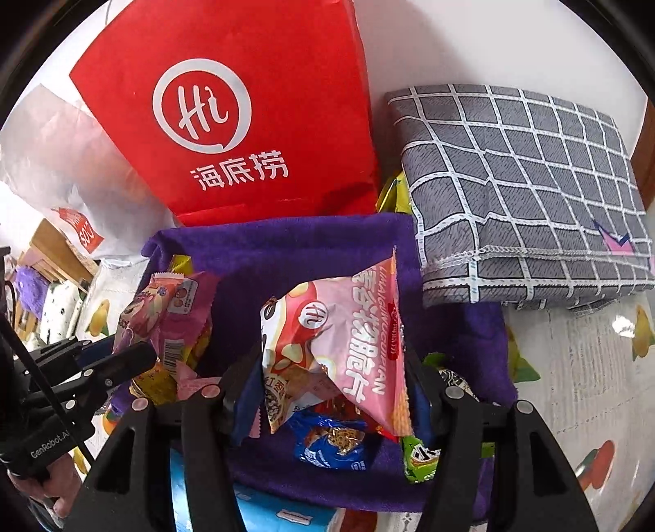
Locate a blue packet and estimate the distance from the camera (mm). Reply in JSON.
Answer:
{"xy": [331, 446], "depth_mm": 125}

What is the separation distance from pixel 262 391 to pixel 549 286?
0.179m

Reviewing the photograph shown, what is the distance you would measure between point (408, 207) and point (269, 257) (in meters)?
0.136

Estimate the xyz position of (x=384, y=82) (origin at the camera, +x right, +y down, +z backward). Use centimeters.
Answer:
(5.5, -20.8, -20.4)

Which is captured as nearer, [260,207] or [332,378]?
[332,378]

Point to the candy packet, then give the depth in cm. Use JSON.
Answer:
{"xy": [143, 310], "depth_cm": 12.7}

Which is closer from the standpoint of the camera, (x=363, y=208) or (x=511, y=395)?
(x=511, y=395)

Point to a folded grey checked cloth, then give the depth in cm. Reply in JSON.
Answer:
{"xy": [520, 192], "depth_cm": 15.3}

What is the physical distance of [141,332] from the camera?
12.2cm

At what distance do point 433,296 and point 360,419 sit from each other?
0.085 meters

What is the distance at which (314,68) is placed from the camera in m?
0.109

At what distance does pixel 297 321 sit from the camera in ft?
0.303

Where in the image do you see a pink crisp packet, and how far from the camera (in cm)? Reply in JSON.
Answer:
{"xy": [348, 335], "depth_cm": 9.0}

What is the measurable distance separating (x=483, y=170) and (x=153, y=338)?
29.1 centimetres

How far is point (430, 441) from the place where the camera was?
0.201ft

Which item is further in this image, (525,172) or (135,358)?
(525,172)

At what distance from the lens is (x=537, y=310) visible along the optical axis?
16.0cm

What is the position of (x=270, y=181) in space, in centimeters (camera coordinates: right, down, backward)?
(-5.1, -8.0, -19.2)

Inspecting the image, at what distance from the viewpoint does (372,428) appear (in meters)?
0.127

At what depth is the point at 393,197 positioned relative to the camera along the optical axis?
20.6 centimetres

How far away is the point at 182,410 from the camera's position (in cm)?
6.3
